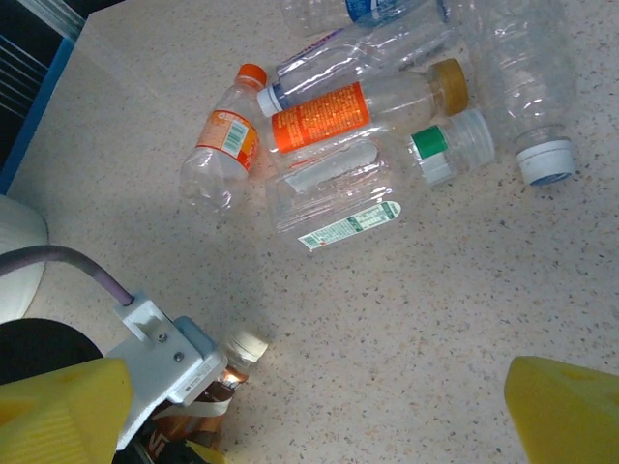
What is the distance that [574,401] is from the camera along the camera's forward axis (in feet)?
0.231

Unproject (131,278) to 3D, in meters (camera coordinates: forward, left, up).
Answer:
(0.406, 0.194, -0.046)

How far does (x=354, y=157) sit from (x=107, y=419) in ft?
0.780

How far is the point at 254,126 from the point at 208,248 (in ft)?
0.418

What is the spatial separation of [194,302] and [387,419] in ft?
0.660

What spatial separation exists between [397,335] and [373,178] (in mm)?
112

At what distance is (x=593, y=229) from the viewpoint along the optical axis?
0.239m

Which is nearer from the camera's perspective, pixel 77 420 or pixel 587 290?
pixel 77 420

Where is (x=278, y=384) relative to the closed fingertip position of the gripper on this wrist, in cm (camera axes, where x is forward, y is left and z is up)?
(20.0, 2.7, -8.1)

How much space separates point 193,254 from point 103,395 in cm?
30.5

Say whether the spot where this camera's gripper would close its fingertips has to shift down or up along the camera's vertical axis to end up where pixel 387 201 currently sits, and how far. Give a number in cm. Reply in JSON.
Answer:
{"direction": "up", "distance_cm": 5.8}

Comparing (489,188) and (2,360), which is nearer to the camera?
(2,360)

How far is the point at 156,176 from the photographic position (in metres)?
0.449

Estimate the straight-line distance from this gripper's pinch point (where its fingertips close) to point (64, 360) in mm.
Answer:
116

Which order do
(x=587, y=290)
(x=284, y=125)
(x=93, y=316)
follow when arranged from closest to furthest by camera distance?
(x=587, y=290) → (x=284, y=125) → (x=93, y=316)

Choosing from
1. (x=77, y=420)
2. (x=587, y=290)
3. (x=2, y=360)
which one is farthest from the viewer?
(x=587, y=290)

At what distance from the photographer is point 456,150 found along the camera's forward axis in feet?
0.832

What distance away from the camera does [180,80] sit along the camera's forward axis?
0.498m

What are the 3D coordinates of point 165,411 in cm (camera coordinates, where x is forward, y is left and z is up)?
(25.6, 9.9, -11.9)

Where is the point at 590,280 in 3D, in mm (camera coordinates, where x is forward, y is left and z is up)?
(230, -172, -28)

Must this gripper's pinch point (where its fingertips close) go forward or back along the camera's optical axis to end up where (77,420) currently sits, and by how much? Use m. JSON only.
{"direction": "back", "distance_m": 0.019}

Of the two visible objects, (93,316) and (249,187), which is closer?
(249,187)

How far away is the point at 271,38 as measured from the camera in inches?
17.61

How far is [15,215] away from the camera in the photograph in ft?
1.561

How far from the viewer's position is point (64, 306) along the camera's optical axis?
438mm

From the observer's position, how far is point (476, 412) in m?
0.232

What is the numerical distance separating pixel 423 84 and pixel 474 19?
53mm
